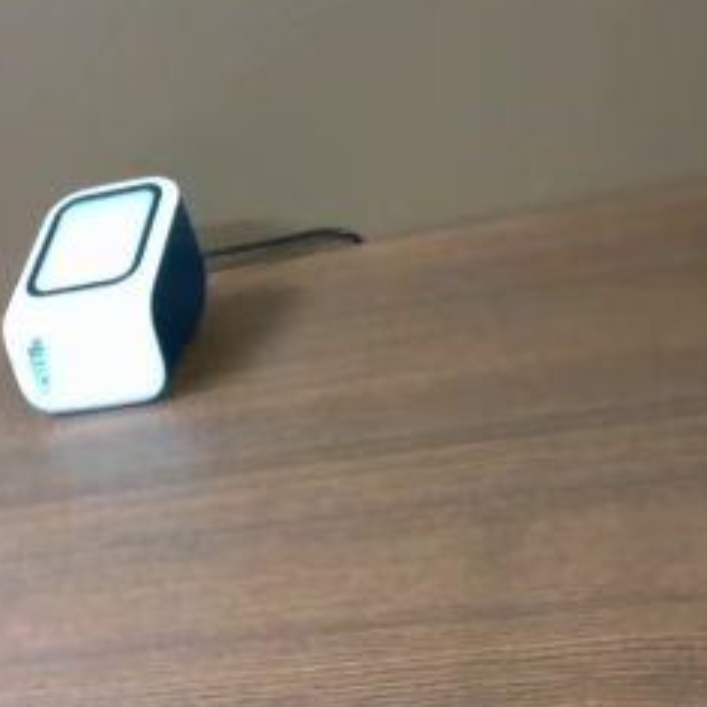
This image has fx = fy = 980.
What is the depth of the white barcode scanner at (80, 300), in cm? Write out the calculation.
True size ≈ 11.1 cm
Endpoints: (6, 313), (204, 280)
Size in the image = √((204 - 6)² + (313 - 280)²) = 201 px
Depth = focal length × true size / size in the image = 980 × 11.1 / 201 = 54.1 cm
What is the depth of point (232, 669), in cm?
34.4
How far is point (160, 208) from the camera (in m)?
0.56
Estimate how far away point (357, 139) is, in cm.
62.0
